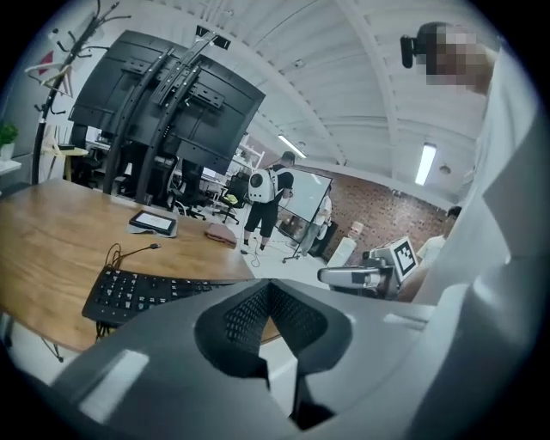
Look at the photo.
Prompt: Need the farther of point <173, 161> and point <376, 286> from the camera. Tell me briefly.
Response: Depth comparison of point <173, 161> and point <376, 286>: the farther is point <173, 161>.

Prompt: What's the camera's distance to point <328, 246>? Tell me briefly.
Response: Point <328, 246> appears at a camera distance of 10.6 feet.

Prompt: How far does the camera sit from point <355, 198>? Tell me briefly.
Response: Point <355, 198> sits 9.9 feet from the camera.

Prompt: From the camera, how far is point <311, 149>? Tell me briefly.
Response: Along the camera's viewing axis, point <311, 149> is 12.5 feet out.

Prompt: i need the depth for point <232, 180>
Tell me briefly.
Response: Point <232, 180> is at a depth of 9.7 feet.

